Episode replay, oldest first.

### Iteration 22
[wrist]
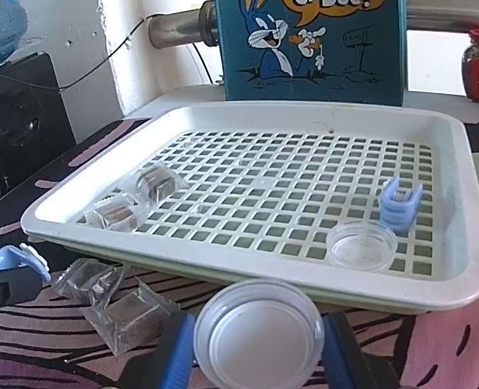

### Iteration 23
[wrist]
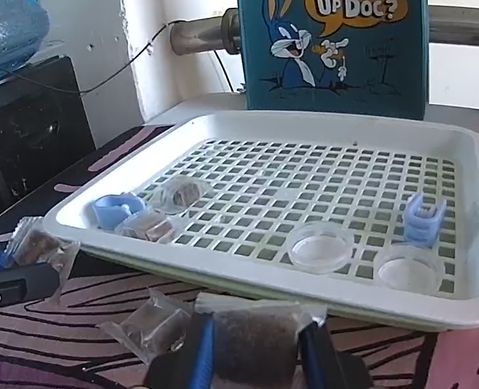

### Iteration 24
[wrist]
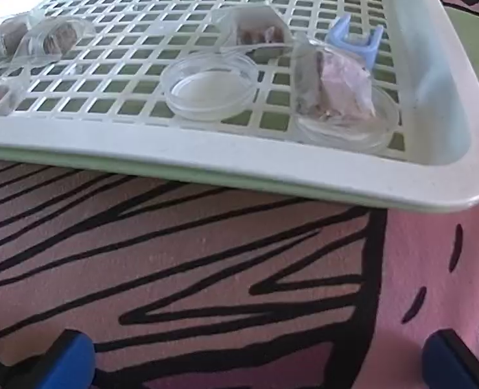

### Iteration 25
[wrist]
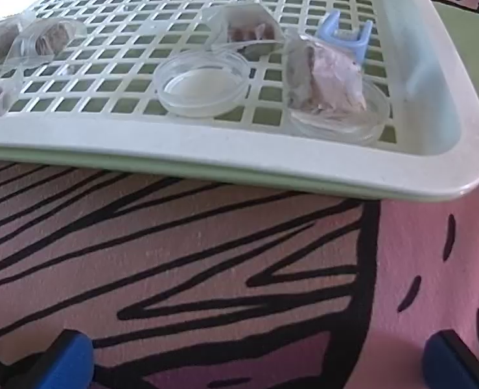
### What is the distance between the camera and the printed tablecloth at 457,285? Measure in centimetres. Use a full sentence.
The camera is separated from the printed tablecloth at 457,285 by 11.8 cm.

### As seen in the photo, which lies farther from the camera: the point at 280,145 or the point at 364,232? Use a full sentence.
Of the pair the point at 280,145 and the point at 364,232, the one farther out is the point at 364,232.

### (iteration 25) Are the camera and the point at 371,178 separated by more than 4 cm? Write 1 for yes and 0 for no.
1

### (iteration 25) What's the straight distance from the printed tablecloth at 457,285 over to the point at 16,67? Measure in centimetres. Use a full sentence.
Measured point to point, the printed tablecloth at 457,285 and the point at 16,67 are 23.8 cm apart.

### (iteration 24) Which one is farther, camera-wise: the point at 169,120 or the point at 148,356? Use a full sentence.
Between the point at 169,120 and the point at 148,356, the more distant from the lens is the point at 169,120.

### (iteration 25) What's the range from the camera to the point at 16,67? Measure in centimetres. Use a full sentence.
The image puts the point at 16,67 at a depth of 19.3 cm.

